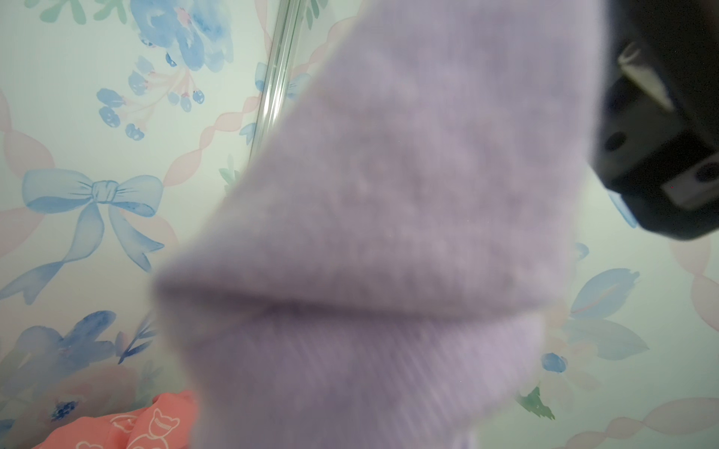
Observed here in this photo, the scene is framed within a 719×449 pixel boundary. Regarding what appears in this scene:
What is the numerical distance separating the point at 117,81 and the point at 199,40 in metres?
0.140

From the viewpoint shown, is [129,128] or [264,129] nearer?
[129,128]

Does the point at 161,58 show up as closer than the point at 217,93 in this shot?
Yes

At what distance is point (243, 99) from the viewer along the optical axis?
499 millimetres

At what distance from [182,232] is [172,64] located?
0.253 metres

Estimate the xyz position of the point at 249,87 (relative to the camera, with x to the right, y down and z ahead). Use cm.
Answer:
(-20.8, -26.6, 50.3)

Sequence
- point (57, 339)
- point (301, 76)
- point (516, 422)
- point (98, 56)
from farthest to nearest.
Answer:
point (301, 76) → point (516, 422) → point (57, 339) → point (98, 56)

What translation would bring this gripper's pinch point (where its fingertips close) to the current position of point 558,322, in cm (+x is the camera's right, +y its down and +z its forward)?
(29.8, 7.5, 27.1)

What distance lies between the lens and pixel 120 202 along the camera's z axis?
0.362 m

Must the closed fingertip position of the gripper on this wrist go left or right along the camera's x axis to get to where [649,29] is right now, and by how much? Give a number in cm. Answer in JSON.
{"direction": "right", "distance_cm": 5.7}

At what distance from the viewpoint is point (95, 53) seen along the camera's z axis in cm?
30.3

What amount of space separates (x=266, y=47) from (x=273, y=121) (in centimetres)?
13.1

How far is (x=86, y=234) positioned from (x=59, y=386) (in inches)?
8.16

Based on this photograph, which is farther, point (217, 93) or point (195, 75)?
point (217, 93)

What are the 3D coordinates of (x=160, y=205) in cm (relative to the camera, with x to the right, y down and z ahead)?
(-31.7, -3.8, 41.1)

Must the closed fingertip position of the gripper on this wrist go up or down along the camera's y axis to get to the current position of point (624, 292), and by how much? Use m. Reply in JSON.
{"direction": "down", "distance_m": 0.027}

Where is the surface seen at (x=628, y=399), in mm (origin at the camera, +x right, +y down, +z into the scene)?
(375, 215, 341)

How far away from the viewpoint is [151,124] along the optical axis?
37.3 cm

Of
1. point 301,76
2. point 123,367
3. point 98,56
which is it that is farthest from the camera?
point 301,76

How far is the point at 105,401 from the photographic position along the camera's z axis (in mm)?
412

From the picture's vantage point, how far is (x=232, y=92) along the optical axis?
0.474 meters

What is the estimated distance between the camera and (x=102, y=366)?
0.395m

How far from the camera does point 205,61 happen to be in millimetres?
416

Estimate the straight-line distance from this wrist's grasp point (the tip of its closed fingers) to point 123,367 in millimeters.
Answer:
537

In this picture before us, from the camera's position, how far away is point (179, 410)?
0.292 metres

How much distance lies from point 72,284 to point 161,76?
0.297 m

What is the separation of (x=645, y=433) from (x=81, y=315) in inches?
31.11
